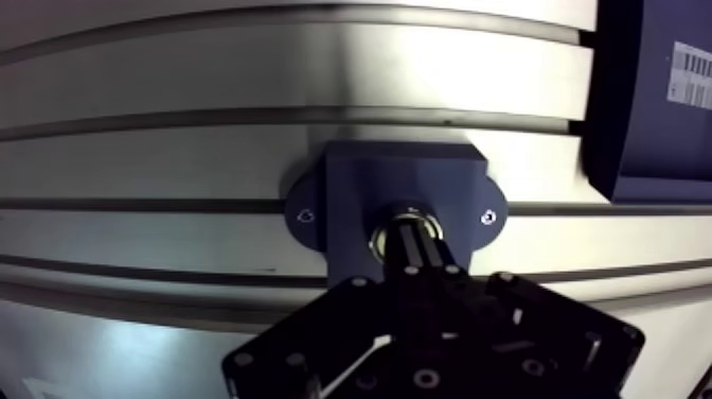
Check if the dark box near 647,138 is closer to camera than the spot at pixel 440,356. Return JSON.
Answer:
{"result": false}
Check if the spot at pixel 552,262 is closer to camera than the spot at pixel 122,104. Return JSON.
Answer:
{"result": false}
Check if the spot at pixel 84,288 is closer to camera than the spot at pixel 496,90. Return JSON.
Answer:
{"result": false}
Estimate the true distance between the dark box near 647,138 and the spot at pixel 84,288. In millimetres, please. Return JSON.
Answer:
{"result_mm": 386}
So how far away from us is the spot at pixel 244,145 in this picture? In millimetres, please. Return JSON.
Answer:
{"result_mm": 202}
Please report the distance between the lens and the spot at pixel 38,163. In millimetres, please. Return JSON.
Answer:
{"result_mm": 206}
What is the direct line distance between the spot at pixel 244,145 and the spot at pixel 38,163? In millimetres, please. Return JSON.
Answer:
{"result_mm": 143}
